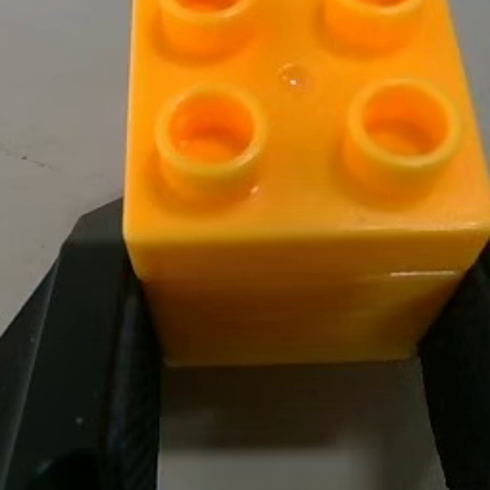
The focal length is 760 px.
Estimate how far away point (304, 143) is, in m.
0.07
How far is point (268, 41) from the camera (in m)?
0.08
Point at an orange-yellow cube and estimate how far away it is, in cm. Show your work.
Location: (310, 200)
Opposite edges: (127, 160), (480, 148)
Apparent span = √((480 - 127)² + (160 - 148)²) = 353 px
Physical span ≈ 3.3 cm
Distance = focal length · physical span / apparent span = 760 · 3.3 / 353 = 7.1 cm
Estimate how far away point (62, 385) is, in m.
0.06
